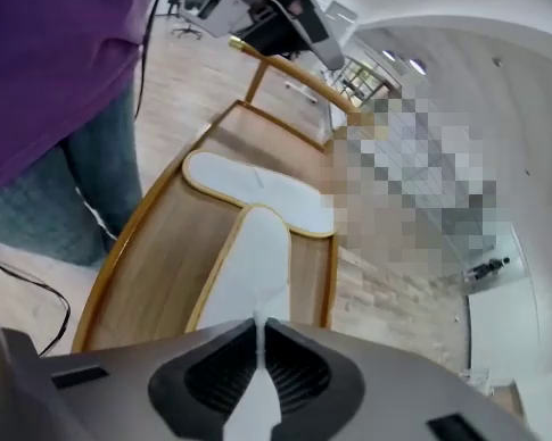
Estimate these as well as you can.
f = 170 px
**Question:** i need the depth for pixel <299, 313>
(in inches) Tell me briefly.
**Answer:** Pixel <299, 313> lies at roughly 8.4 inches from the camera.

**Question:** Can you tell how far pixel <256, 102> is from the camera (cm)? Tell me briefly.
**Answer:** From where the picture was taken, pixel <256, 102> is about 181.0 centimeters away.

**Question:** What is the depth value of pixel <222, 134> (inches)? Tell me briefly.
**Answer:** The camera is separated from pixel <222, 134> by 11.8 inches.

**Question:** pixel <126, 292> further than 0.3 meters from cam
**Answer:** Nope

